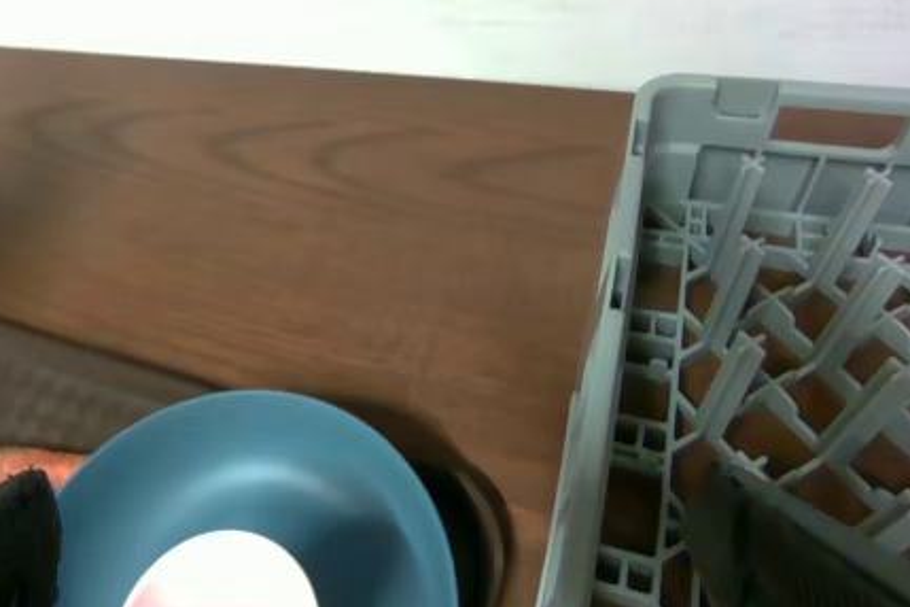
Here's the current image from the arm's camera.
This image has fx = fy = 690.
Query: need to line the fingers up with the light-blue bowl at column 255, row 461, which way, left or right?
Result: The light-blue bowl at column 255, row 461? left.
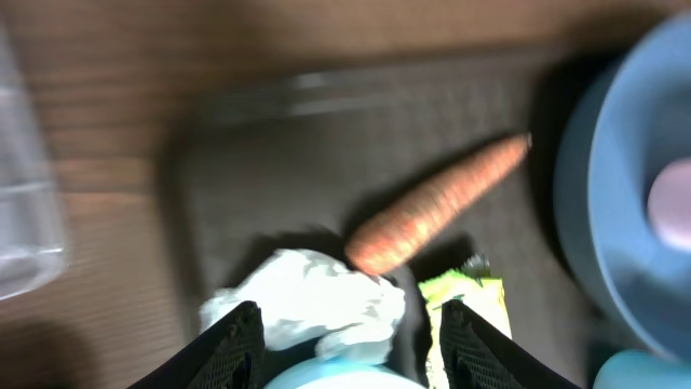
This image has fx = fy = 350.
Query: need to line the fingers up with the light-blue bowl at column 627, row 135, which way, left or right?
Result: The light-blue bowl at column 627, row 135? right.
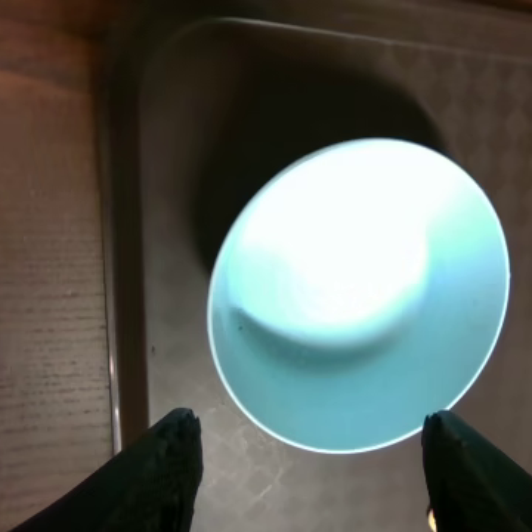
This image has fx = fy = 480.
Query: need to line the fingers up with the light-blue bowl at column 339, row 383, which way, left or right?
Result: The light-blue bowl at column 339, row 383? right.
